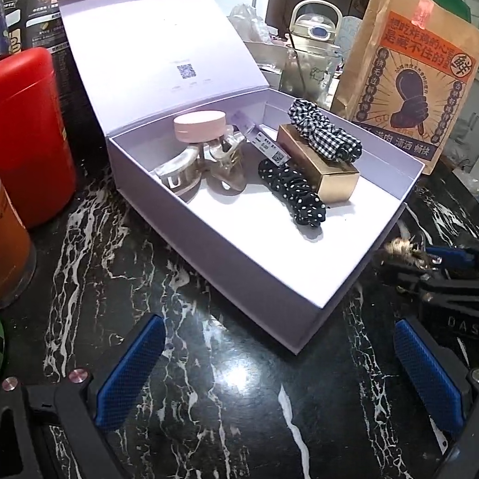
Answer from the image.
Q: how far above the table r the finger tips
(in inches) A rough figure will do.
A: 2 inches
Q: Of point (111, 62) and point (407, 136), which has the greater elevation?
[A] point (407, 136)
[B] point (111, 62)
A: B
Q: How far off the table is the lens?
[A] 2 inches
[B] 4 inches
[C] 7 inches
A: C
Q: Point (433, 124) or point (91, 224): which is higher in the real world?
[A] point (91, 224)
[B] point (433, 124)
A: B
